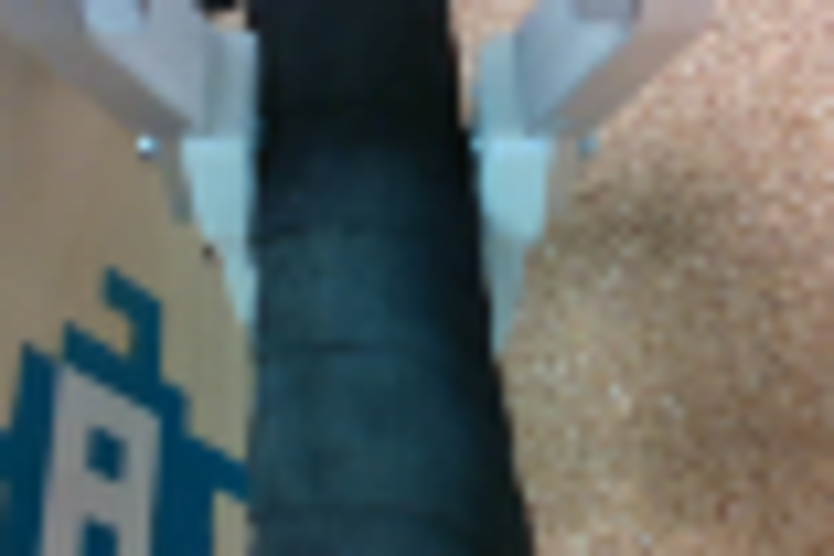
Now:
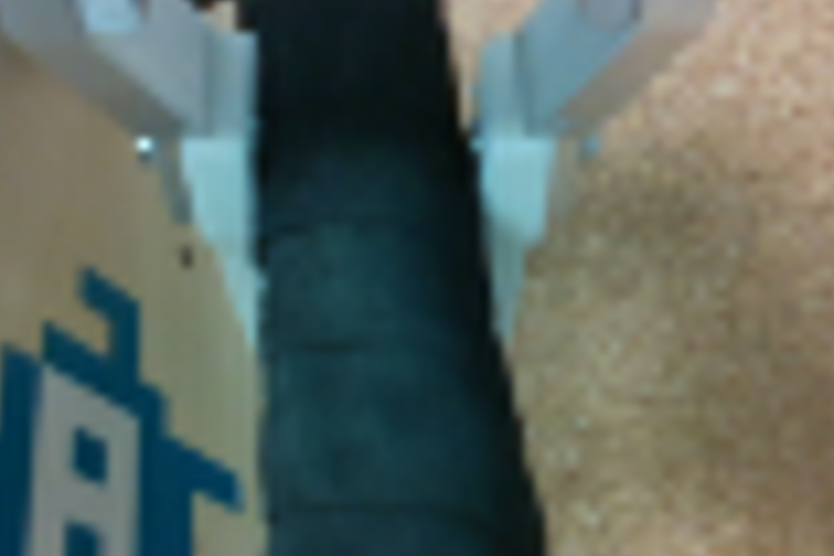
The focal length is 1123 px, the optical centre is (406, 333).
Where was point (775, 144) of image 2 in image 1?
out of view
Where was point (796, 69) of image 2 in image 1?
out of view
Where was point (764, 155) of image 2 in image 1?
out of view
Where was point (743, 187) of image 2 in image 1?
out of view
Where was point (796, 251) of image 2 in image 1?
out of view
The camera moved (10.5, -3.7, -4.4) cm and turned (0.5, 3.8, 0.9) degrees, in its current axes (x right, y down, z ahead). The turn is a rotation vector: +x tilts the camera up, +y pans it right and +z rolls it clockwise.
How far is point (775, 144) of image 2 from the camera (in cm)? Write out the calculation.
In image 1: out of view, so can't triangulate
Estimated depth ≈ 28.6 cm
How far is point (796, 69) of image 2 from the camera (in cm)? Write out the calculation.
In image 1: out of view, so can't triangulate
Estimated depth ≈ 29.3 cm
